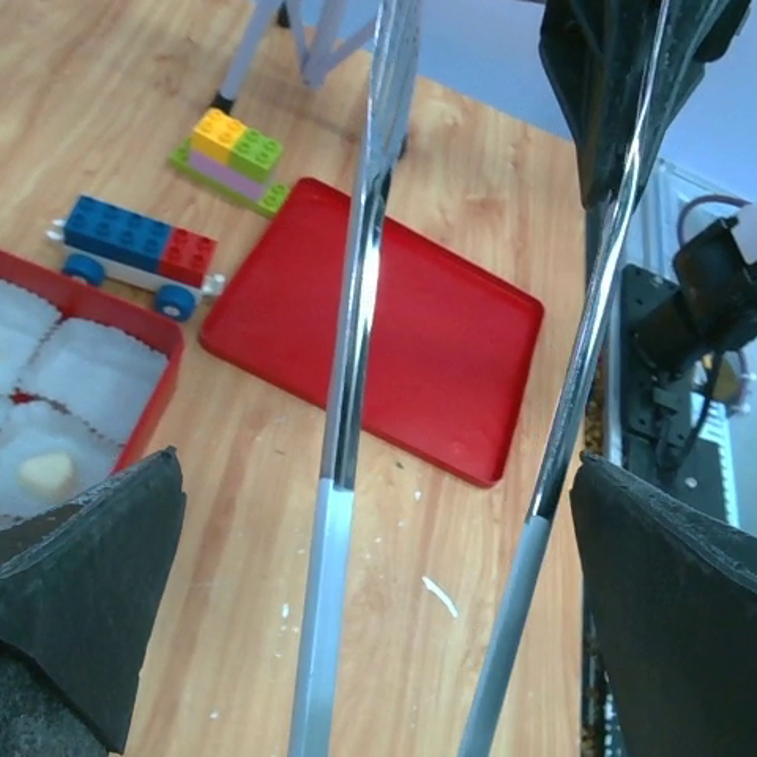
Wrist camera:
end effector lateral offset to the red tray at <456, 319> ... 0.063m right
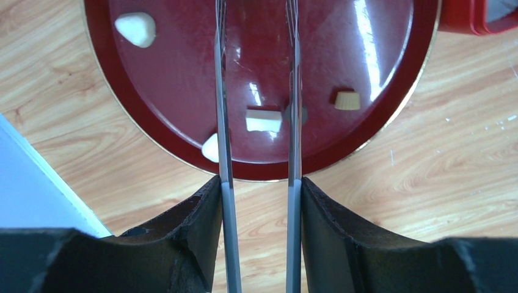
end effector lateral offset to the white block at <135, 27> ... 0.112m left
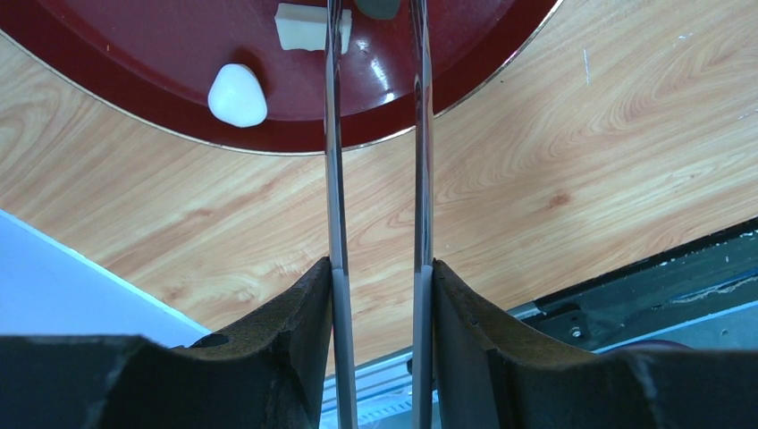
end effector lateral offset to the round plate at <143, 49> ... 0.131m left
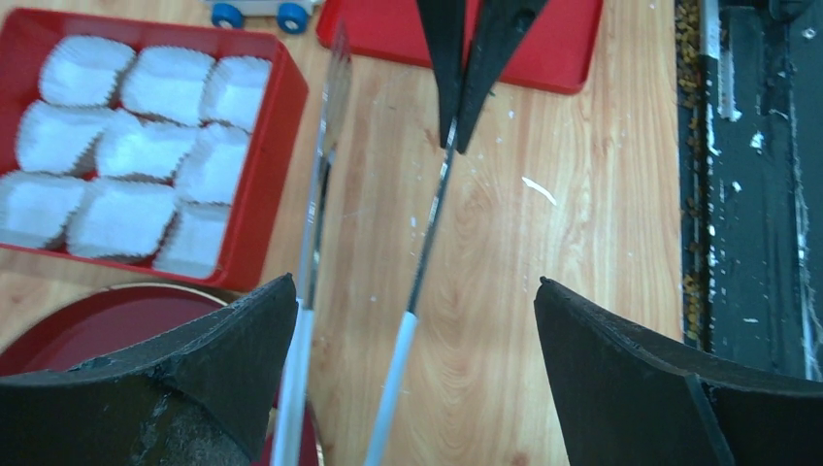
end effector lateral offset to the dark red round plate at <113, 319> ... 0.254m left
